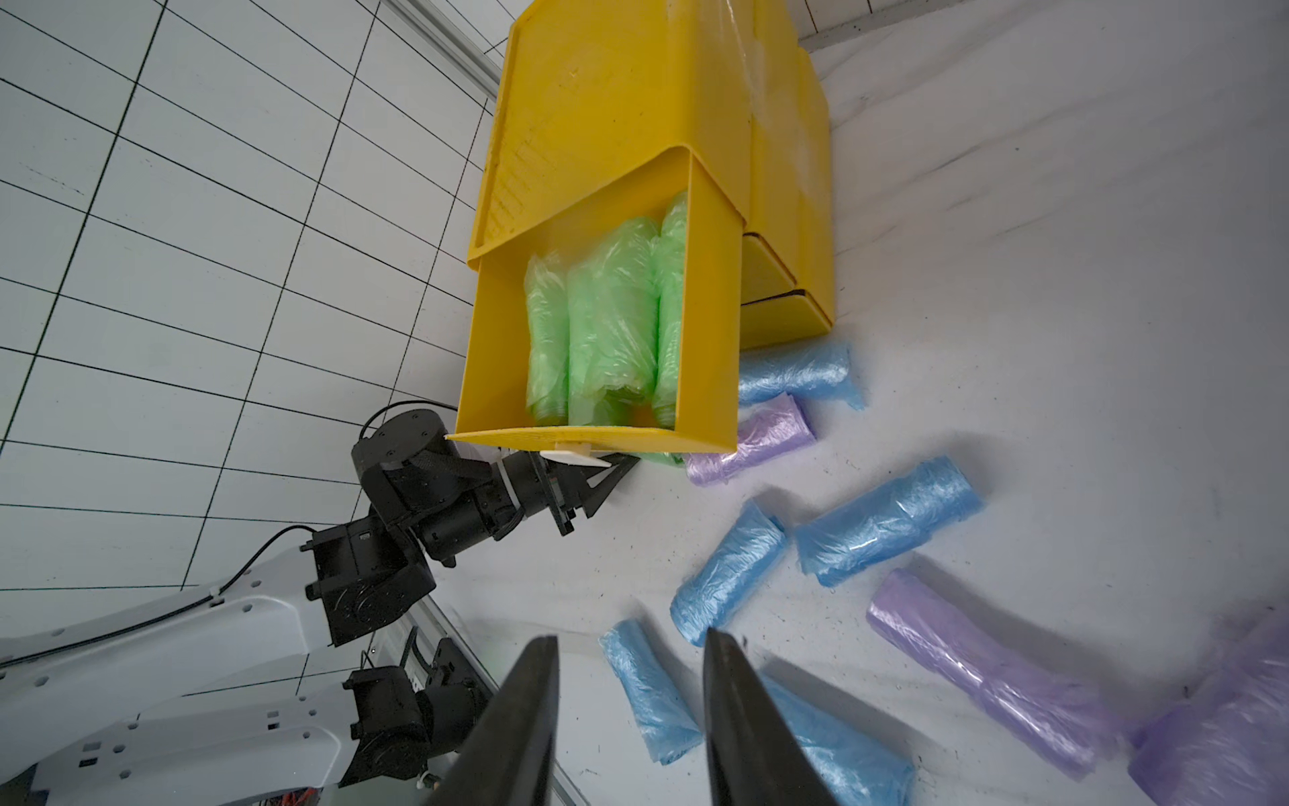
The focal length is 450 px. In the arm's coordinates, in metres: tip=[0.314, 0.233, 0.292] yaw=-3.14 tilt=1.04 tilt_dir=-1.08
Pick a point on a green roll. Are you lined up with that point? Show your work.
Green roll: pixel (544, 278)
Going straight down, the gripper lands at: (887, 630)
Gap right in the picture ≈ -0.141 m
Gap up in the picture ≈ 0.205 m
Picture right, in the arm's axes = (cos(yaw), sin(yaw)) = (cos(-3.14), sin(-3.14)) = (-1.000, -0.002)
Picture up, in the arm's axes = (-sin(yaw), cos(yaw)) = (0.002, -1.000)
Move = gap right * picture right + gap up * picture up = -0.141 * (-1.000, -0.002) + 0.205 * (0.002, -1.000) = (0.141, -0.205) m
Goal = tip + move = (0.314, 0.233) + (0.141, -0.205) = (0.455, 0.028) m
Length of the move = sqrt(0.141^2 + (-0.205)^2) = 0.249 m
Lined up (within 0.02 m)? 0.249 >= 0.02, so no
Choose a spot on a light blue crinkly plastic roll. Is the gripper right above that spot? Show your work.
Light blue crinkly plastic roll: pixel (664, 720)
Going straight down, the gripper lands at: (887, 630)
Gap right in the picture ≈ -0.164 m
Gap up in the picture ≈ -0.063 m
Picture right, in the arm's axes = (cos(yaw), sin(yaw)) = (cos(-3.14), sin(-3.14)) = (-1.000, -0.002)
Picture up, in the arm's axes = (-sin(yaw), cos(yaw)) = (0.002, -1.000)
Move = gap right * picture right + gap up * picture up = -0.164 * (-1.000, -0.002) + (-0.063) * (0.002, -1.000) = (0.164, 0.063) m
Goal = tip + move = (0.314, 0.233) + (0.164, 0.063) = (0.478, 0.296) m
Length of the move = sqrt(0.164^2 + 0.063^2) = 0.176 m
Lined up (within 0.02 m)? 0.176 >= 0.02, so no
